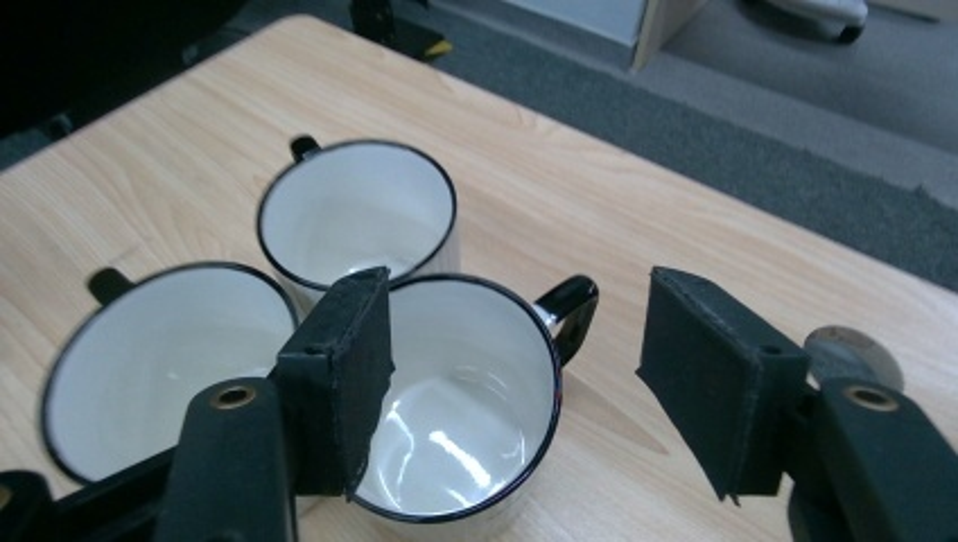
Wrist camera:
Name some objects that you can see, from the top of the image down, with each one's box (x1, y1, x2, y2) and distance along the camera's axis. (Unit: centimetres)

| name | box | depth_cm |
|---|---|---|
| white enamel mug | [258, 136, 459, 314] | 24.6 |
| white enamel mug | [41, 262, 298, 483] | 18.7 |
| white enamel mug | [355, 273, 599, 540] | 25.5 |

